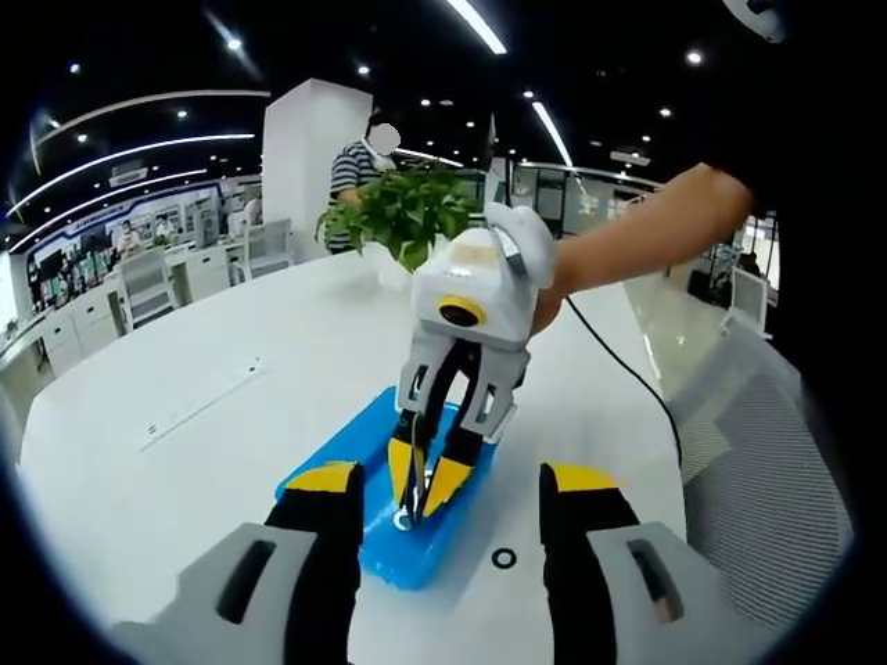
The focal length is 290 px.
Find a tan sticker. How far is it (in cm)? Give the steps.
Position in the image: (466, 255)
Opposite edges: (452, 253), (495, 258)
Apparent size = √((495 − 452)² + (258 − 253)²) = 43 px
Actual size ≈ 2.3 cm
Depth = focal length × actual size / apparent size = 290 × 2.3 / 43 = 15.5 cm
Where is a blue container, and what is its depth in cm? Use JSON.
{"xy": [405, 557], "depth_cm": 17.1}
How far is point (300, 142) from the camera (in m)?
2.372
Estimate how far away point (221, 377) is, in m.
0.355
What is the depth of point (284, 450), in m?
0.257
